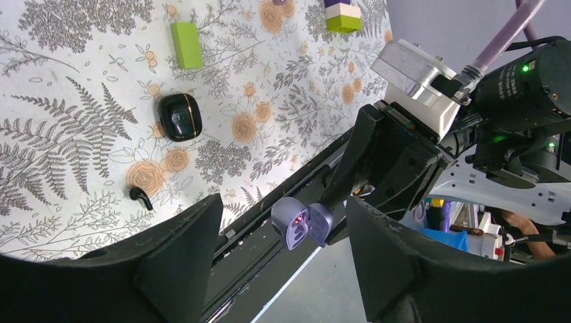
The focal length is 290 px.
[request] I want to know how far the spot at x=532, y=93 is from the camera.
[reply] Roughly 20.1 centimeters
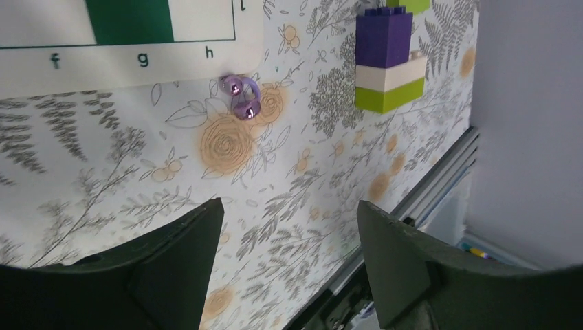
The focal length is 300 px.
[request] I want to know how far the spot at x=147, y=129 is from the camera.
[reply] Roughly 16.7 centimeters
